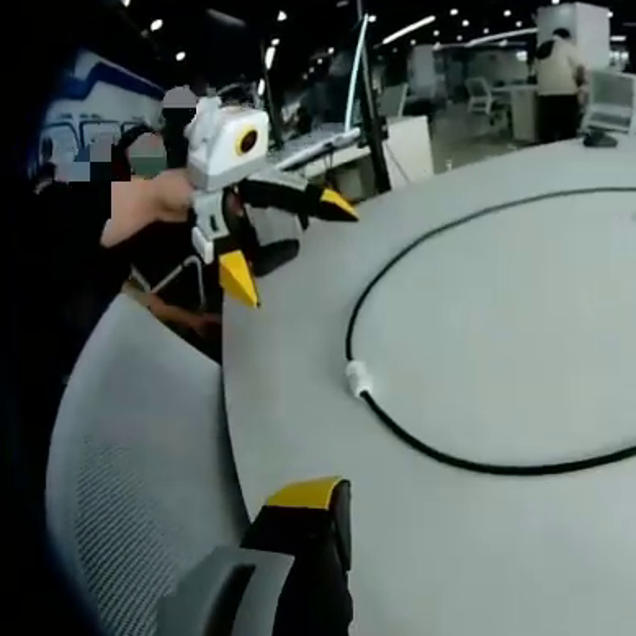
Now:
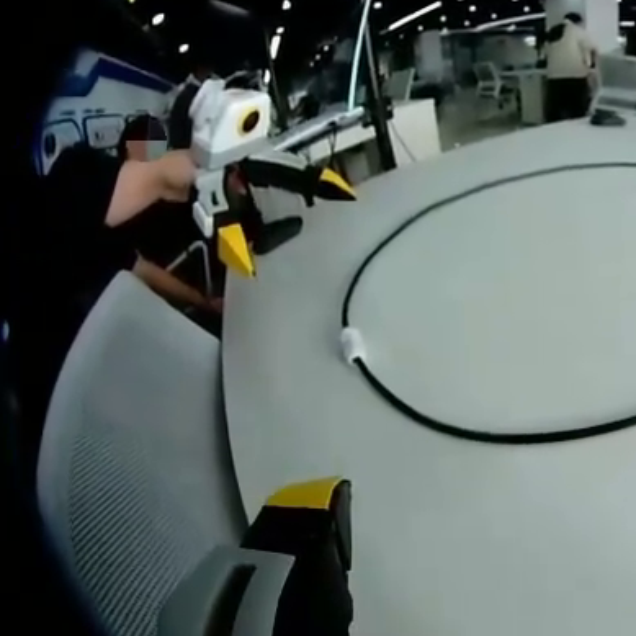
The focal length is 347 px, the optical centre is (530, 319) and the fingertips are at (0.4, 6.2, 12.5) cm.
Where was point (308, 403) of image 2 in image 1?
[314, 434]
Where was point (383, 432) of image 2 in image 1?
[389, 464]
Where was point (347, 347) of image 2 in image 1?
[353, 380]
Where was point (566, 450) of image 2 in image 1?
[568, 482]
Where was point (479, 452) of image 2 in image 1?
[483, 483]
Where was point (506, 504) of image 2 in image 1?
[510, 534]
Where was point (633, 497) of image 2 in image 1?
[633, 523]
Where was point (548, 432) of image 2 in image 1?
[550, 464]
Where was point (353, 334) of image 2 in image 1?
[359, 367]
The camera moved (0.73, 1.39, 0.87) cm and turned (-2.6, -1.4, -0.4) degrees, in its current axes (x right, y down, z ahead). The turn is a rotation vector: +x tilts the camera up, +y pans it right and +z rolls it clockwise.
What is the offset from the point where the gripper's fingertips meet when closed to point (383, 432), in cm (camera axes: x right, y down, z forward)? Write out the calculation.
Match in image 1: (389, 464)
Lens distortion: too large to triangulate
Depth ≈ 21.0 cm
Right of the camera ≈ -9.9 cm
Down from the camera ≈ 7.6 cm
From the fingertips = (right, down, depth) - fingertips = (-9.9, 7.6, 21.0) - (0.4, 6.2, 12.5) = (-10.3, 1.4, 8.5) cm
Between the fingers? no
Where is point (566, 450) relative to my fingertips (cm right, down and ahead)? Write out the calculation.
Match in image 1: (568, 482)
Lens distortion: too large to triangulate
Depth ≈ 19.7 cm
Right of the camera ≈ 2.1 cm
Down from the camera ≈ 7.8 cm
From the fingertips = (right, down, depth) - fingertips = (2.1, 7.8, 19.7) - (0.4, 6.2, 12.5) = (1.7, 1.6, 7.2) cm
Between the fingers? no
